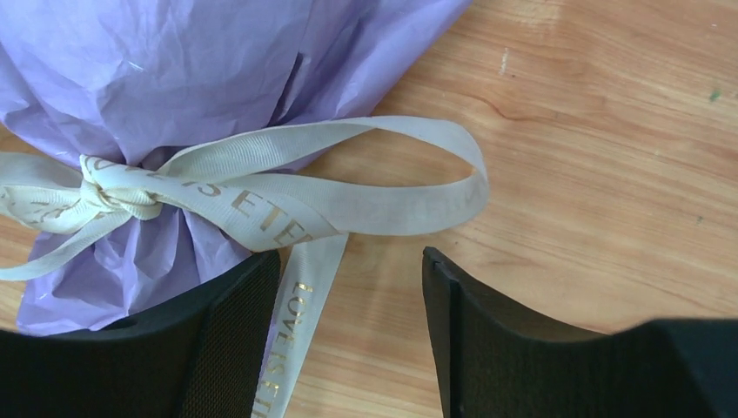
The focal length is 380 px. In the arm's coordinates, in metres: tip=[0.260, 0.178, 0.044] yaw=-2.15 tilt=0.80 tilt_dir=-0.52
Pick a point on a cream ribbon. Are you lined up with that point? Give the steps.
Cream ribbon: at (278, 211)
Spot straight below the gripper: (356, 245)
Gap right in the picture ≈ -0.019 m
Gap up in the picture ≈ 0.020 m
Picture right, in the arm's axes = (cos(yaw), sin(yaw)) = (cos(-2.15), sin(-2.15)) = (-0.547, -0.837)
Picture up, in the arm's axes = (-sin(yaw), cos(yaw)) = (0.837, -0.547)
Move = gap right · picture right + gap up · picture up = -0.019 · (-0.547, -0.837) + 0.020 · (0.837, -0.547) = (0.027, 0.005) m
New position = tip + move = (0.260, 0.178) + (0.027, 0.005) = (0.287, 0.183) m
Length of the move = √(0.027² + 0.005²) = 0.027 m
Lined up (within 0.02 m)? 0.027 ≥ 0.02, so no
